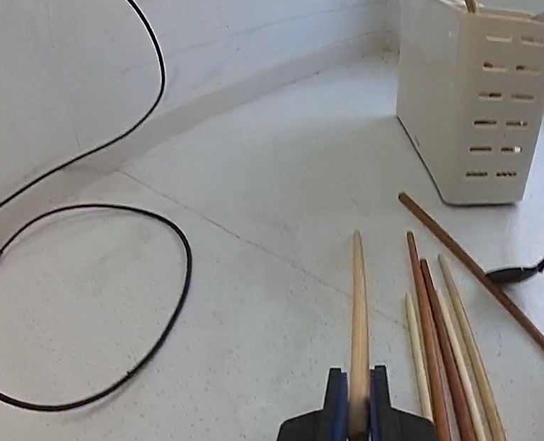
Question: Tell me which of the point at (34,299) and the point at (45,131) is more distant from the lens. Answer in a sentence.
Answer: The point at (45,131) lies farther out.

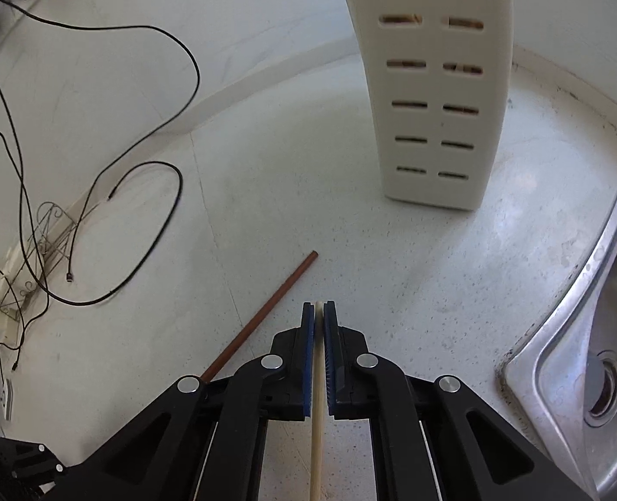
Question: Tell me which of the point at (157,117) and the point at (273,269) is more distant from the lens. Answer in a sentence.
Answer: The point at (157,117) lies farther out.

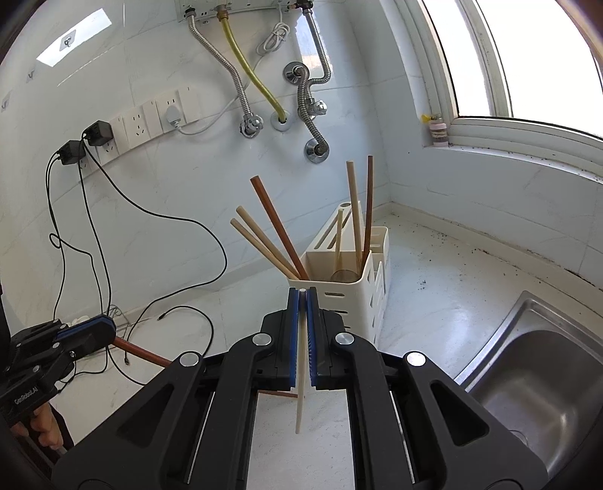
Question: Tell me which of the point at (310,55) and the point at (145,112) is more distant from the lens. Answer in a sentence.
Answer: The point at (310,55) lies farther out.

